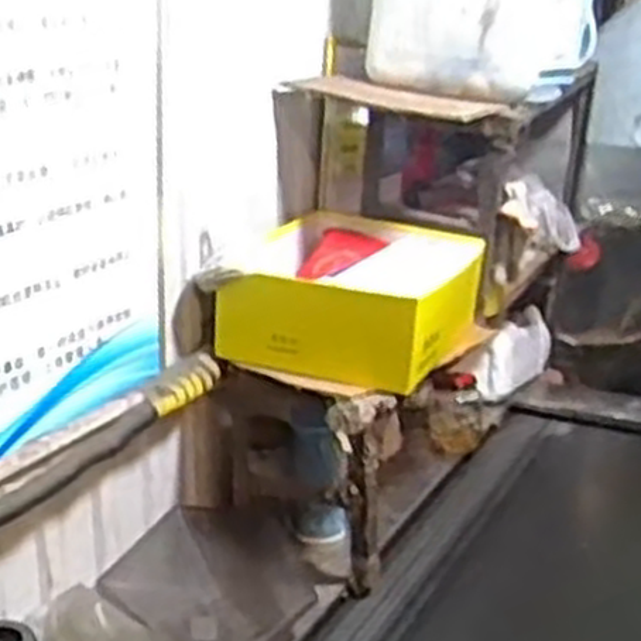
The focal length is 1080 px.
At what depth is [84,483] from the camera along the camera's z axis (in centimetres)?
125.5

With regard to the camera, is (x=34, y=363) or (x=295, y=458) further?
(x=295, y=458)

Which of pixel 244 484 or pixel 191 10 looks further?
pixel 244 484

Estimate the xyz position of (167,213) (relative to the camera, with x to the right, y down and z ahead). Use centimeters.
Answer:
(-18.8, -12.9, 131.1)

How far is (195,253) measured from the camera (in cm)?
138.3

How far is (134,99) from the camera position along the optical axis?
1188 mm

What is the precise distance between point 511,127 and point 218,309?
1.537ft

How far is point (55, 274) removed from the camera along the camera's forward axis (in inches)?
44.58

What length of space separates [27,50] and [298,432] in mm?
666

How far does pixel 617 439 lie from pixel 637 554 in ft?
1.026

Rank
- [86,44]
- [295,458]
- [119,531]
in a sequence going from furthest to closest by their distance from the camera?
1. [295,458]
2. [119,531]
3. [86,44]

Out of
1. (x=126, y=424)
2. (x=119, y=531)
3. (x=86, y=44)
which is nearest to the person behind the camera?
(x=86, y=44)

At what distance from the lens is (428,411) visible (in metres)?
1.805

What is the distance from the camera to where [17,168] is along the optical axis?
1.041 m

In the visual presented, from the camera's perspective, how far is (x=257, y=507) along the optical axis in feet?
4.815

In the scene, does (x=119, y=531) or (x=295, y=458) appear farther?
(x=295, y=458)

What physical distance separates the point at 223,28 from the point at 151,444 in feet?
1.728

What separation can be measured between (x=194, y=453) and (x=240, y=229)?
0.312 m

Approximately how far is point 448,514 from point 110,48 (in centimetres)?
87.4

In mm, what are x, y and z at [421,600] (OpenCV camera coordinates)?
(130, 364, 1389)

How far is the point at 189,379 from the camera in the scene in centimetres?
132.5

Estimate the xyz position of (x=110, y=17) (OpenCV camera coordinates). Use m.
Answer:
(-0.217, -0.312, 1.118)

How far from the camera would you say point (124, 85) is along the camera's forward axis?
1.166m
